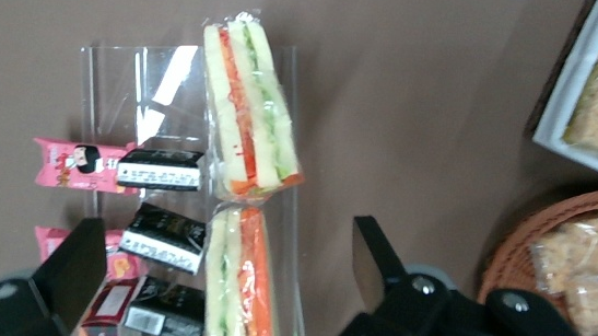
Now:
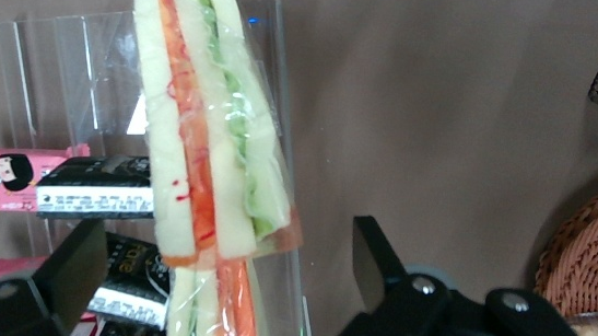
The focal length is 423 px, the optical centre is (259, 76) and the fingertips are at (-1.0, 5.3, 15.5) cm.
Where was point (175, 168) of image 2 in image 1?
[235, 138]
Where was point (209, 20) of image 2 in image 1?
[252, 57]
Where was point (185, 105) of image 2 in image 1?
[239, 106]
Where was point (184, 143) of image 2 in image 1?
[239, 126]
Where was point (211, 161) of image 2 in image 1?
[254, 137]
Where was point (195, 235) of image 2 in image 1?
[245, 175]
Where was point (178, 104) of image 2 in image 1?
[235, 105]
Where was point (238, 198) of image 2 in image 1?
[270, 157]
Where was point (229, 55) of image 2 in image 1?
[264, 79]
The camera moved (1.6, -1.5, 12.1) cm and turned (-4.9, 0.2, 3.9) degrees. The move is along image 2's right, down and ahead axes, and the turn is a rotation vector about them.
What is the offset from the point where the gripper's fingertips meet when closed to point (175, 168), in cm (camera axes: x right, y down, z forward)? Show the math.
Match in image 1: (235, 138)
Lens distortion: small
Without the rotation = (235, 138) rotated by (4.9, -0.2, -3.9) degrees = (237, 103)
Parallax in y = 103 - 168 = -65 px
Pixels from centre = 103 - 76 = 27 px
Depth = (focal length * move down - pixels from centre * move ahead) / parallax = (423 * (-1.5) - 27 * 12.1) / (-65) = (-634.5 - 326.7) / (-65) = -961.2 / (-65) = 14.8 cm
Right of the camera = (x - centre x) * depth / focal length = (175 - 259) * 14.8 / 423 = -2.9 cm
Down from the camera = (y - centre y) * depth / focal length = (168 - 76) * 14.8 / 423 = 3.2 cm
Offset = (right, down, depth) - fingertips = (-2.9, 3.2, 14.8) - (-1.0, 5.3, 15.5) = (-1.9, -2.1, -0.7) cm
If I closed now, would that point be between the fingertips? no
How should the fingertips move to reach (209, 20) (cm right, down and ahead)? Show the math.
Match in image 1: (252, 57)
Lens distortion: small
Without the rotation = (252, 57) rotated by (4.9, -0.2, -3.9) degrees = (248, 21)
Parallax in x = 248 - 209 = 39 px
Pixels from centre = 248 - 259 = -11 px
Depth = (focal length * move right - pixels from centre * move ahead) / parallax = (423 * 1.6 - (-11) * 12.1) / 39 = (676.8 - (-133.1)) / 39 = 809.9 / 39 = 20.8 cm
Right of the camera = (x - centre x) * depth / focal length = (209 - 259) * 20.8 / 423 = -2.5 cm
Down from the camera = (y - centre y) * depth / focal length = (20 - 76) * 20.8 / 423 = -2.8 cm
Offset = (right, down, depth) - fingertips = (-2.5, -2.8, 20.8) - (-1.0, 5.3, 15.5) = (-1.5, -8.1, 5.3) cm
If I closed now, would that point be between the fingertips? no
